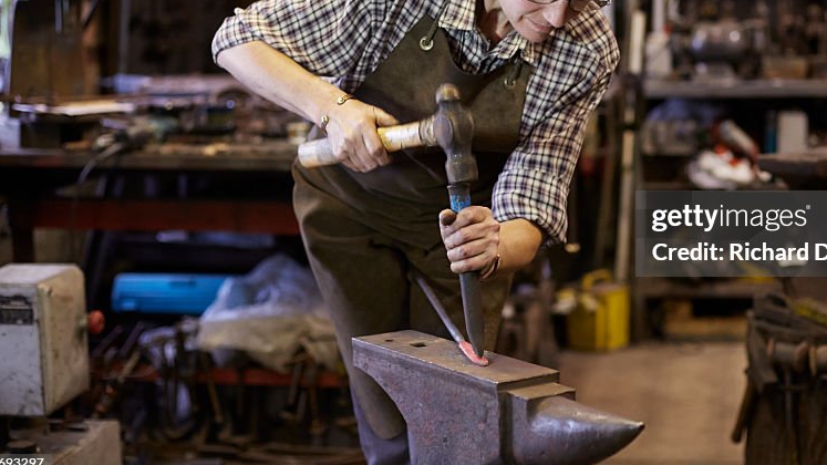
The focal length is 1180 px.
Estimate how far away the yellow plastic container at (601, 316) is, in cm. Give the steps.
Edges: (598, 270), (598, 352)
Physical size ≈ 37.7 cm
Apparent size = 352 − 270 = 82 px
Distance from the camera = focal length × physical size / apparent size = 1180 × 37.7 / 82 = 542.5 cm
